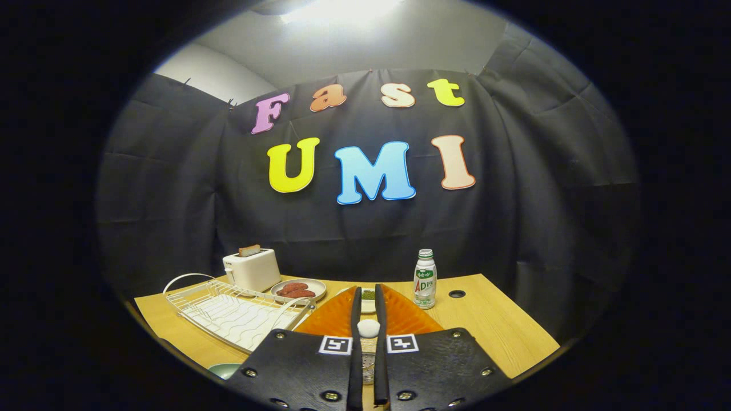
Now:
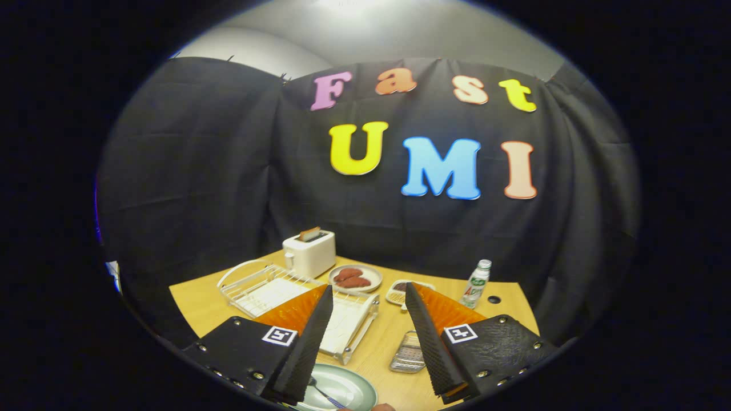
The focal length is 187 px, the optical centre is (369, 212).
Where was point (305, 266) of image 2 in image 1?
[245, 280]
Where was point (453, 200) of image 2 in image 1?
[389, 202]
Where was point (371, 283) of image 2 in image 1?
[315, 294]
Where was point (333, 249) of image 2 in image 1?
[275, 265]
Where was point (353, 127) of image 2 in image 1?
[288, 146]
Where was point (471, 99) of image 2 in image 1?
[398, 104]
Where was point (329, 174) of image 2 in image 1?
[268, 194]
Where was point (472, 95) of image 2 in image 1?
[399, 100]
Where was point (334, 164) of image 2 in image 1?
[273, 184]
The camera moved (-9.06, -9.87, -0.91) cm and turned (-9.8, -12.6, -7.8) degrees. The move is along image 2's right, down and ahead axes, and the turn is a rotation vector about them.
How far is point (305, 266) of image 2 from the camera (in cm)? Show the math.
In image 1: (245, 280)
Lens distortion: too large to triangulate
Depth by eye ~ 61.5 cm
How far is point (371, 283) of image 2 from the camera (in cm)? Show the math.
In image 1: (315, 294)
Lens distortion: too large to triangulate
Depth by eye ~ 64.7 cm
